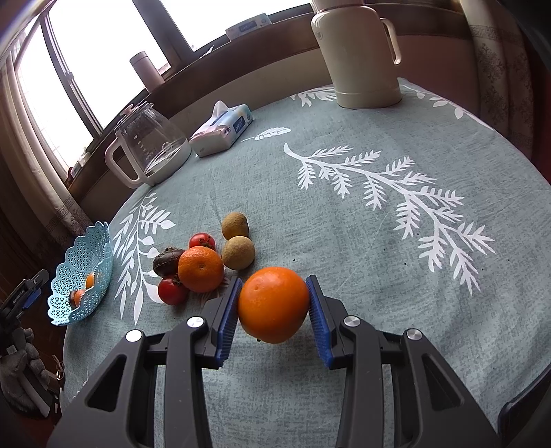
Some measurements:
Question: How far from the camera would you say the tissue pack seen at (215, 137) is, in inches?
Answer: The camera is 14.4 inches from the tissue pack seen at (215, 137).

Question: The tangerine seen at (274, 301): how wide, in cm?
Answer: Just about 3.4 centimeters.

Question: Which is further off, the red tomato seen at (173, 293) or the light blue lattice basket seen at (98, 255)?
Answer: I'd go with the light blue lattice basket.

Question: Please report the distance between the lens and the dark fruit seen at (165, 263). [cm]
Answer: Depth: 17.3 centimeters.

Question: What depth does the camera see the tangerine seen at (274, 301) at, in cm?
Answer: The depth is 9.4 centimeters.

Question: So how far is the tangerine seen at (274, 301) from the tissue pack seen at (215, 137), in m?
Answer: It's about 0.358 meters.

